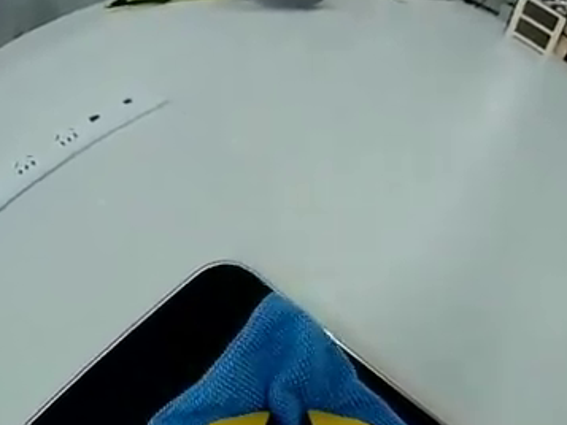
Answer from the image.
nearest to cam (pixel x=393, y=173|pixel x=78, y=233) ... pixel x=78, y=233
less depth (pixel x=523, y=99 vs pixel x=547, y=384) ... pixel x=547, y=384
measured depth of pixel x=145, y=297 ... 15.4 centimeters
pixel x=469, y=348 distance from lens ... 15.1 centimeters
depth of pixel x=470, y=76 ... 41.3 centimeters
